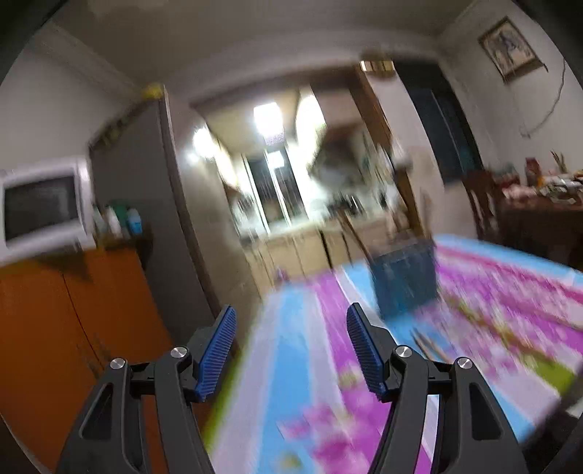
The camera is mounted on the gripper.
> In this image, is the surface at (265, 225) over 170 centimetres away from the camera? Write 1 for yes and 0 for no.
1
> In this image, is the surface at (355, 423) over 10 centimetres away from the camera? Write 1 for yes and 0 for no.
1
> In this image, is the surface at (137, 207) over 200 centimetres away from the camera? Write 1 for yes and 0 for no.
0
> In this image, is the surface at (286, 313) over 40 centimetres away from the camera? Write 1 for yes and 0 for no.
1
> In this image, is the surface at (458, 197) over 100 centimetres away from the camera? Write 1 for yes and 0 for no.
1
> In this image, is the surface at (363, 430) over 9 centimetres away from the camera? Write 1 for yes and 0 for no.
1
